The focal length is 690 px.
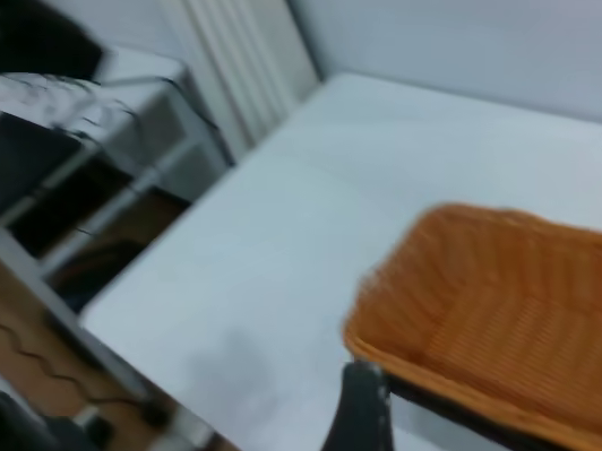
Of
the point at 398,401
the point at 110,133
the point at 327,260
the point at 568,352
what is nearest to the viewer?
the point at 398,401

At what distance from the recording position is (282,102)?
4.110ft

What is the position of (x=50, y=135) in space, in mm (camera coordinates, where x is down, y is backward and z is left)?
(-211, -1608, 584)

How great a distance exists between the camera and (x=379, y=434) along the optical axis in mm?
99

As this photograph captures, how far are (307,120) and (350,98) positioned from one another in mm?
81

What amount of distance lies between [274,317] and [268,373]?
0.277 ft

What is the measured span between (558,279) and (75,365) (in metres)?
1.802

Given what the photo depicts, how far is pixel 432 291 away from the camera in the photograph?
2.417 ft

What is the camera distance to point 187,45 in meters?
1.205

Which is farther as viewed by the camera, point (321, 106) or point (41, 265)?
point (41, 265)

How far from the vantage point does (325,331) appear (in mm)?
836

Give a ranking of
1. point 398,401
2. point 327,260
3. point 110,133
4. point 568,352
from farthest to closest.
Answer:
point 110,133 → point 327,260 → point 568,352 → point 398,401

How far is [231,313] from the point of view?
0.913 m

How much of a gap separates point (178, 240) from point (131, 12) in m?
0.770

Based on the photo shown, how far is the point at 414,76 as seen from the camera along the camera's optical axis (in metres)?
1.119

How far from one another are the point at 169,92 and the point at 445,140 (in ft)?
2.885

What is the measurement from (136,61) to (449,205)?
1.255m

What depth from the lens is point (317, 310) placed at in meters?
0.864

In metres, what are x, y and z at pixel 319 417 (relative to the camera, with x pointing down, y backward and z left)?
(0.210, -0.755, -0.020)

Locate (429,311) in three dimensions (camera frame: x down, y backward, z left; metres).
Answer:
(0.091, -0.733, -0.136)

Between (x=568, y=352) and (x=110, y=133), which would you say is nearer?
(x=568, y=352)

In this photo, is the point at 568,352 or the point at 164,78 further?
the point at 164,78

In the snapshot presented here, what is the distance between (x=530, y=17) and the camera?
88.5cm
